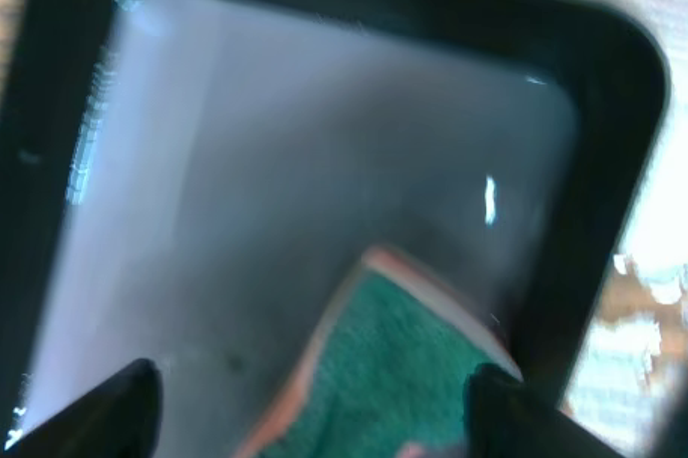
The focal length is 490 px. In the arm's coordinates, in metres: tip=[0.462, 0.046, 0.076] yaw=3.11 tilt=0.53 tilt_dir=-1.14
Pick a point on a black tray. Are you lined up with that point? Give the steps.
Black tray: at (562, 35)
Where the gripper would land: (350, 334)
Offset right in the picture ≈ 0.055 m
Offset up in the picture ≈ 0.082 m
Picture right, in the arm's axes = (cos(yaw), sin(yaw)) = (cos(3.11), sin(3.11)) = (-1.000, 0.032)
Picture up, in the arm's axes = (-sin(yaw), cos(yaw)) = (-0.032, -1.000)
Move = offset right × picture right + offset up × picture up = 0.055 × (-1.000, 0.032) + 0.082 × (-0.032, -1.000) = (-0.058, -0.080) m
New position = tip + move = (0.462, 0.046) + (-0.058, -0.080) = (0.404, -0.034) m
Length of the move = √((-0.058)² + (-0.080)²) = 0.099 m
Lined up (within 0.02 m)? 0.099 ≥ 0.02, so no
